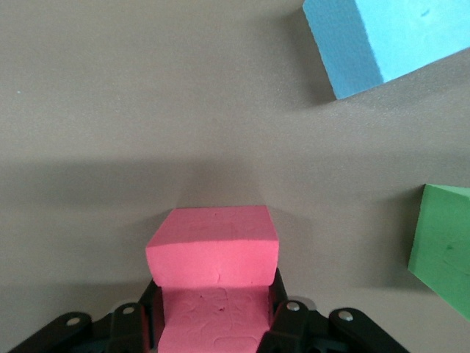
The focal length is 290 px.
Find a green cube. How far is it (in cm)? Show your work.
Position in the image: (439, 261)
Edge pixels: (439, 185), (439, 295)
Span in pixels = 295 - 185 = 110 px
Physical span ≈ 6.3 cm
Distance from the camera = focal length · physical span / span in pixels = 290 · 6.3 / 110 = 16.6 cm
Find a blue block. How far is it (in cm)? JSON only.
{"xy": [372, 42], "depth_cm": 11.5}
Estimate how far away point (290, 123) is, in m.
0.178
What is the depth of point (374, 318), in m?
0.198
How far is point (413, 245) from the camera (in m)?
0.187
